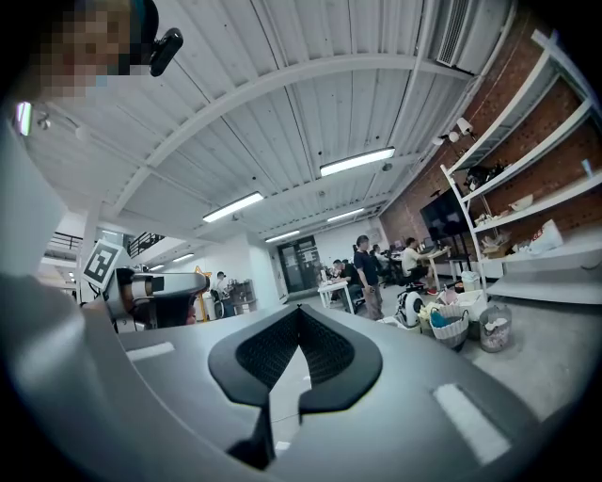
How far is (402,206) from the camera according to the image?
12.401ft

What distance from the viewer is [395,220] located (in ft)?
14.415

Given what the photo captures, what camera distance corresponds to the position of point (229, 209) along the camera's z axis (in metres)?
2.211

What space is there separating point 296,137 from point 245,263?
146.96 inches

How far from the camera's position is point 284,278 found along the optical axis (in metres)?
5.263

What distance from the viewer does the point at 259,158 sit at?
1.916m

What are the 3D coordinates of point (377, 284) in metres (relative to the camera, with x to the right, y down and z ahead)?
(1.237, 0.759, 2.077)

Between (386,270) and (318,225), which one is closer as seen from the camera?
(386,270)

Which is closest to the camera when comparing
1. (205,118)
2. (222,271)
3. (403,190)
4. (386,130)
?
(205,118)

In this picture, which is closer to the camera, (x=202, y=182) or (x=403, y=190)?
(x=202, y=182)

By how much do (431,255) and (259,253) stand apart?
4.780 m

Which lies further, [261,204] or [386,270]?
[386,270]

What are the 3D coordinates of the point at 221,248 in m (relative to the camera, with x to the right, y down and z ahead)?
(-2.720, 0.356, 4.518)

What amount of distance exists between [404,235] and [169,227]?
22.015 feet

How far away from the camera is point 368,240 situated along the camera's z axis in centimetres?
224.9

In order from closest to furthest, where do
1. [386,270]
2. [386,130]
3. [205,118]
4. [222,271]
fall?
1. [205,118]
2. [386,130]
3. [386,270]
4. [222,271]

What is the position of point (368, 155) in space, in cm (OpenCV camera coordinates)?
(98.2, -119.5, 180.2)

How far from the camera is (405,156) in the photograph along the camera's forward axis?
8.014ft

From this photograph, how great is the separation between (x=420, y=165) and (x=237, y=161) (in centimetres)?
364.1

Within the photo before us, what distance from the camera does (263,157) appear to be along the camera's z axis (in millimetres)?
1916

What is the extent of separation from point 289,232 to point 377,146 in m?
3.380

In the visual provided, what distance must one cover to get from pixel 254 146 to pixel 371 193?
3.729 m

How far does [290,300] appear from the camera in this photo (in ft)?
16.879
